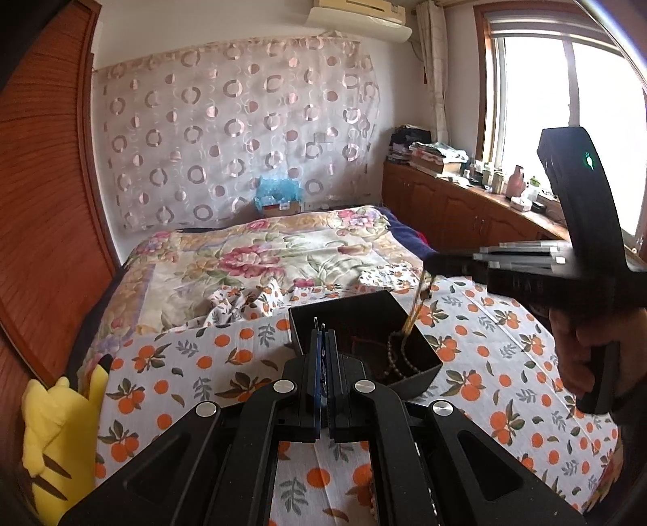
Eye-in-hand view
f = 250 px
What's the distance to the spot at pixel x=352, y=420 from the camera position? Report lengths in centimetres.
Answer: 6.6cm.
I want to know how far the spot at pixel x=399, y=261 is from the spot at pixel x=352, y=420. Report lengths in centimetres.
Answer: 102.1cm.
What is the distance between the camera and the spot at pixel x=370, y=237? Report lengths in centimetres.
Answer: 122.7cm.
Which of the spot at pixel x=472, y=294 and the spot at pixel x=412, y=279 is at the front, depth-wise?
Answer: The spot at pixel x=472, y=294.
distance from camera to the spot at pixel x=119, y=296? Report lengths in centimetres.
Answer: 70.0cm.
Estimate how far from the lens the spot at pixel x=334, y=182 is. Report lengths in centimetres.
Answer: 202.6cm.
